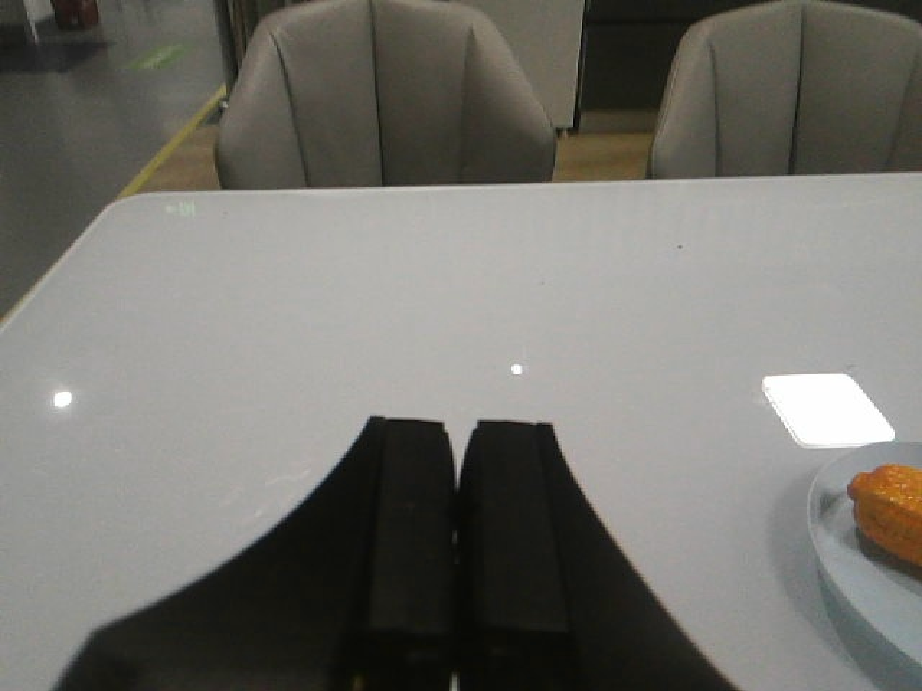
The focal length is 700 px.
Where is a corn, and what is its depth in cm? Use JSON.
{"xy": [885, 495], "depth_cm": 38.4}
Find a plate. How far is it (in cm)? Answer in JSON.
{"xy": [882, 586], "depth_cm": 37.9}
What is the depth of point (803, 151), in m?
1.068
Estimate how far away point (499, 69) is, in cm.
106.8
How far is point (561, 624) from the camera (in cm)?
7.3
